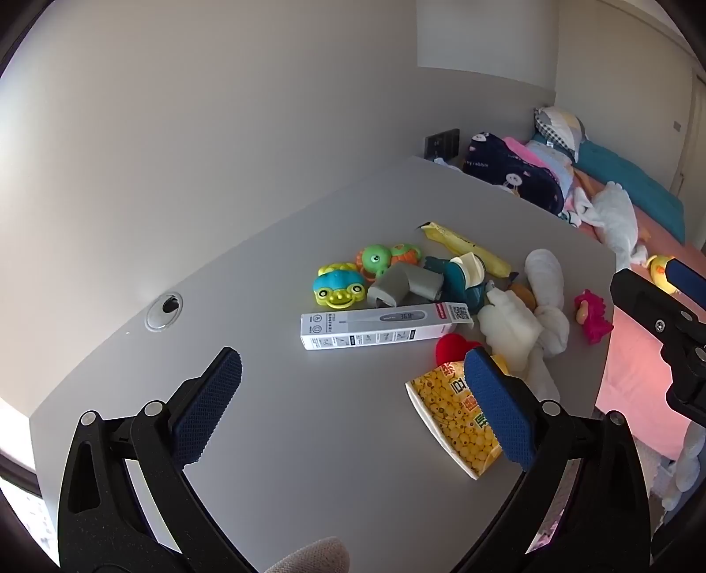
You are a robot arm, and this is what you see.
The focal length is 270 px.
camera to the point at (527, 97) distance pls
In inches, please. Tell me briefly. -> Relative to the camera, the point at (527, 97) sits at a depth of 39.7 inches.
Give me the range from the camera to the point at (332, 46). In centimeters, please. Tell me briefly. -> The distance from the camera to the point at (332, 46) is 29.6 centimeters.
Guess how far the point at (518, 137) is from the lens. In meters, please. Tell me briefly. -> The point at (518, 137) lies at roughly 1.147 meters from the camera.
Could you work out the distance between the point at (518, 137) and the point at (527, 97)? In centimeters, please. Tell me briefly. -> Measured in 3D, the distance from the point at (518, 137) to the point at (527, 97) is 25.9 centimeters.
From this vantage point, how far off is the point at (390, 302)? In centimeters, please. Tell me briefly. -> The point at (390, 302) sits 26.1 centimeters from the camera.
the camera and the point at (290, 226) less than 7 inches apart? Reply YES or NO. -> NO
